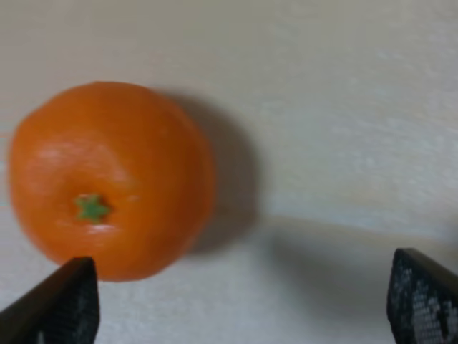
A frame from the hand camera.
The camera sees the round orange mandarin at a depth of 142 mm.
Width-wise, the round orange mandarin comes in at 75 mm.
